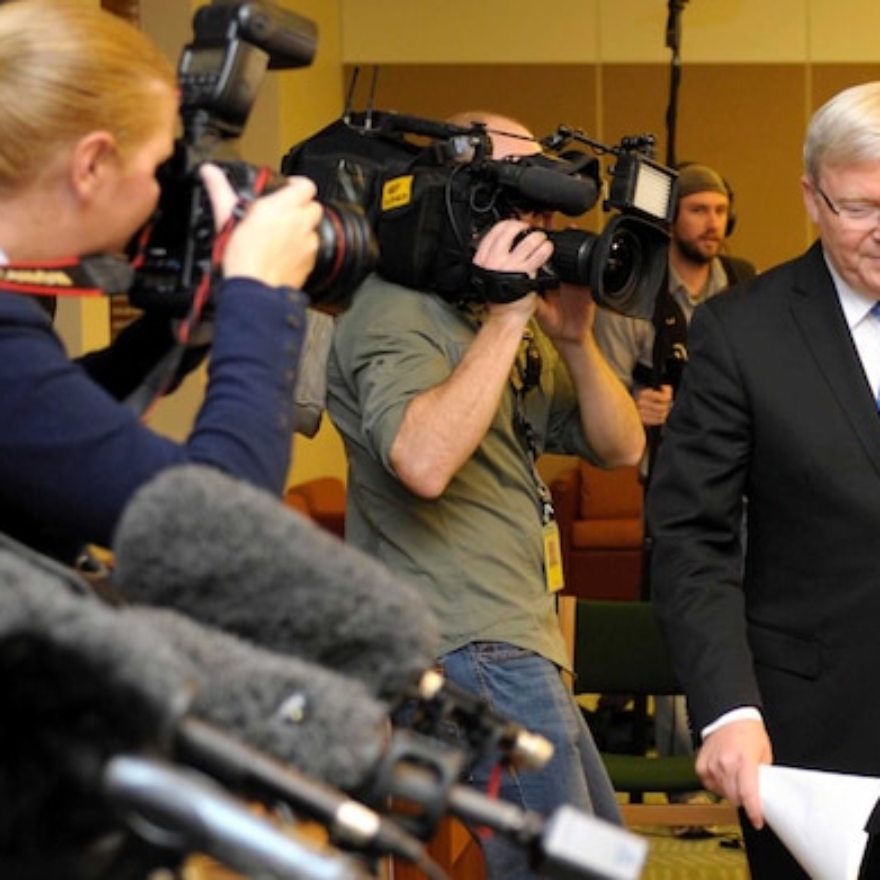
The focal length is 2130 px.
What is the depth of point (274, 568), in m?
1.34
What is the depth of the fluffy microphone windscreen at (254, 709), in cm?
123.2
